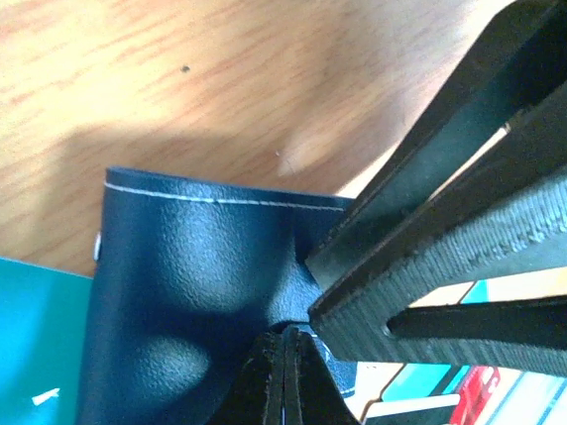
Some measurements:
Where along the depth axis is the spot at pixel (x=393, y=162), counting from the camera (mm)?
91
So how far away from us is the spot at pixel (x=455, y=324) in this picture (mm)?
79
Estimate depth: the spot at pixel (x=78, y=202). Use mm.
78
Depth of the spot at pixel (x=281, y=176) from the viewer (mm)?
107
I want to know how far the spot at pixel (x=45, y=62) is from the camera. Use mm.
69
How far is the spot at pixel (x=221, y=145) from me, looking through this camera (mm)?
94
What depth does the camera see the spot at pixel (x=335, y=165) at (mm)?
118
